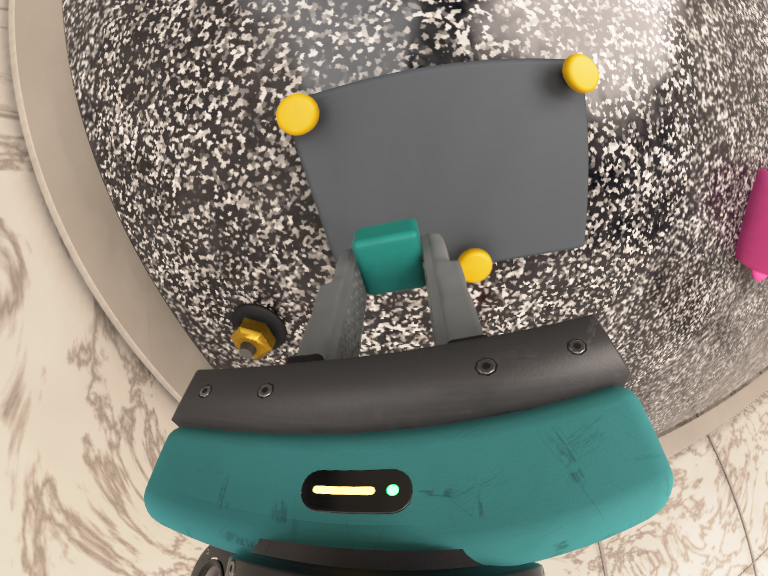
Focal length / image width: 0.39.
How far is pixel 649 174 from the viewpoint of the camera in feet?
0.676

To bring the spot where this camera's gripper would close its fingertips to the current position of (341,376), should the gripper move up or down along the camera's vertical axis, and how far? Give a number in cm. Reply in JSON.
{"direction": "down", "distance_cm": 3.5}

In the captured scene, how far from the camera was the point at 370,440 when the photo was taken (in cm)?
5.0

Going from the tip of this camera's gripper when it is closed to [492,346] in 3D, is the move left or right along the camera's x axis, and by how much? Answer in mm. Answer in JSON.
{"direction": "right", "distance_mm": 19}

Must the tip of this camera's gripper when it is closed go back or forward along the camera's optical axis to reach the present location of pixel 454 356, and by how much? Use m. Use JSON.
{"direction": "back", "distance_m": 0.090}

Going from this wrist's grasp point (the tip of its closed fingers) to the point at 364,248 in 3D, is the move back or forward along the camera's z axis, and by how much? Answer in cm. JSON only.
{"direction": "back", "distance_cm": 2.3}

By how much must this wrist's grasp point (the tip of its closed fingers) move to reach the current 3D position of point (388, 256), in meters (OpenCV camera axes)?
(-0.003, 0.001, -0.021)

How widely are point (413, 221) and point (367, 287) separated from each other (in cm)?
3.7

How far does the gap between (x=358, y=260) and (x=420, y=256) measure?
2.7 cm

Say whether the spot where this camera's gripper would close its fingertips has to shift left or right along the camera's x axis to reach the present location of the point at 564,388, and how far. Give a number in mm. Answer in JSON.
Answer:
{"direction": "right", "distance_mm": 29}

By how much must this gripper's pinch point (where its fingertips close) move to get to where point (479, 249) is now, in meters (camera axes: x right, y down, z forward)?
(0.066, -0.013, 0.063)

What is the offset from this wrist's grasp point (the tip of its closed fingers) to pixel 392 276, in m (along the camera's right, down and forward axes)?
(-0.001, 0.010, -0.015)

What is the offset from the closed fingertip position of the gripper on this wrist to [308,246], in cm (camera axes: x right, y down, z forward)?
(-7.5, -2.4, 12.2)

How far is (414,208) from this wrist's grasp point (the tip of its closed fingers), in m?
0.080

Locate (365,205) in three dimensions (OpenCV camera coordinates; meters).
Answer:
(-0.014, -0.061, 0.217)

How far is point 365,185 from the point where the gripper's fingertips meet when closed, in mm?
83

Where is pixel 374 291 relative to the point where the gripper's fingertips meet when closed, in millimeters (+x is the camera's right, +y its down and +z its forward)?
(-9, 17, -10)

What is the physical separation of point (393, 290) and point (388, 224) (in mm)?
31

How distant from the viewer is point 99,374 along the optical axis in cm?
27.9

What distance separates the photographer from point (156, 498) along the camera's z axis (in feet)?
0.136
